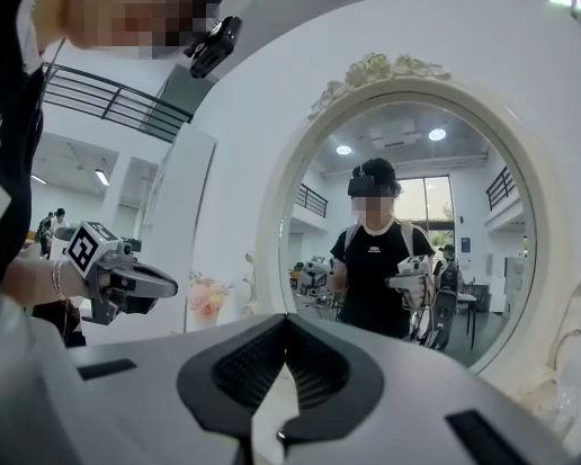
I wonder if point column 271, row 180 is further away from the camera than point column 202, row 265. no
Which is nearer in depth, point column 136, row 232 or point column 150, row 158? point column 150, row 158
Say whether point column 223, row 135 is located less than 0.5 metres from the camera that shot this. no
